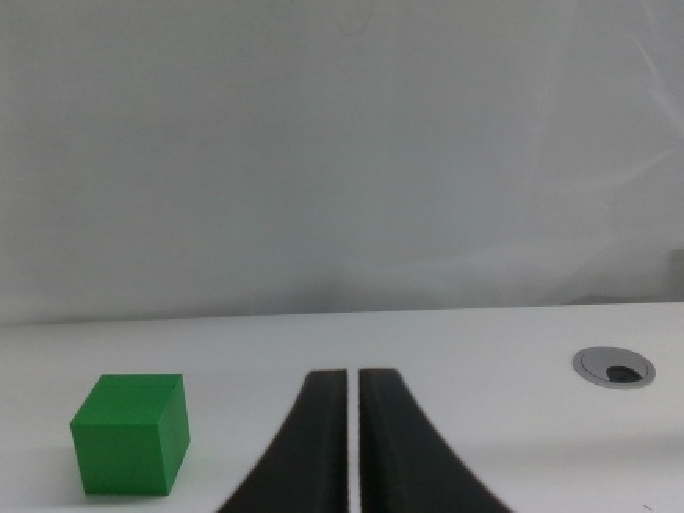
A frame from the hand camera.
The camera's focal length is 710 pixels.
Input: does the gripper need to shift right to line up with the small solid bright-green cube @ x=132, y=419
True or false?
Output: false
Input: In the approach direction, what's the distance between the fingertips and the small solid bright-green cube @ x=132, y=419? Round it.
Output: 23cm
